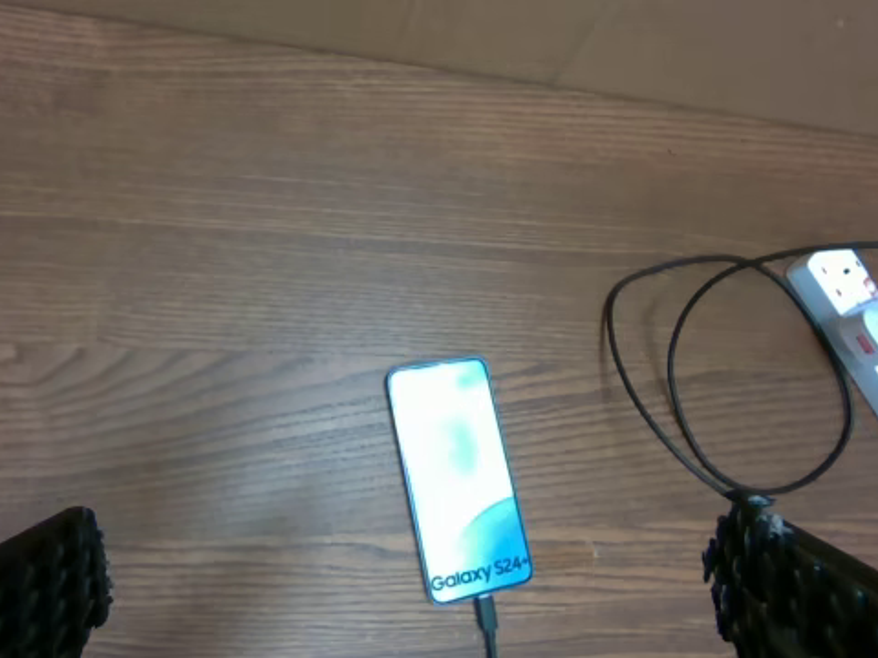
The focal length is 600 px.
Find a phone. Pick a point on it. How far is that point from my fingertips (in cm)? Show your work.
Where the fingertips would meet: pixel (385, 540), depth ≈ 9.5 cm
Phone: pixel (465, 503), depth ≈ 40.2 cm
Ahead = object depth − fingertip depth = 40.2 − 9.5 = 30.7 cm
Right of the fingertips ≈ 5.1 cm
Down from the fingertips ≈ 8.4 cm
Straight-line distance = √(ahead² + right² + down²) = √(30.7² + 5.1² + 8.4²) = 32.2 cm
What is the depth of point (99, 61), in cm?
43.3
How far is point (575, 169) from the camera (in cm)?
51.2
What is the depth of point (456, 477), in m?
0.405
